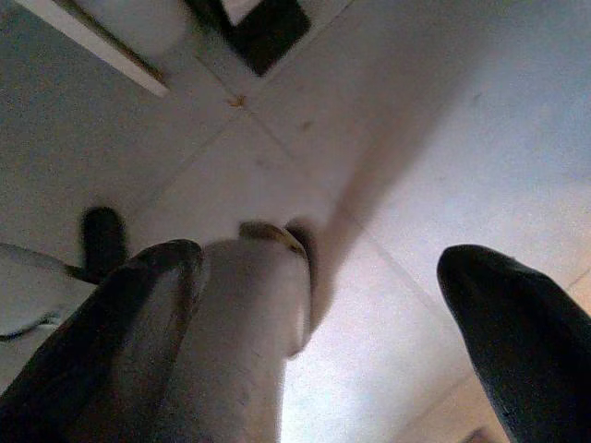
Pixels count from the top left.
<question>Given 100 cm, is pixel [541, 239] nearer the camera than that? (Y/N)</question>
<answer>Y</answer>
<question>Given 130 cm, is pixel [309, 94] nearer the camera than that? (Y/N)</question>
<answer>Y</answer>
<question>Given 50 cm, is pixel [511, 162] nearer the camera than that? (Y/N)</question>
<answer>N</answer>
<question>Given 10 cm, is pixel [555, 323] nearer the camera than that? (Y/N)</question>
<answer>Y</answer>
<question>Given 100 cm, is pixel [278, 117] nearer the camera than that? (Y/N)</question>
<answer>Y</answer>
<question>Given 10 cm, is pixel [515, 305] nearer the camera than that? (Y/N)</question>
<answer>Y</answer>
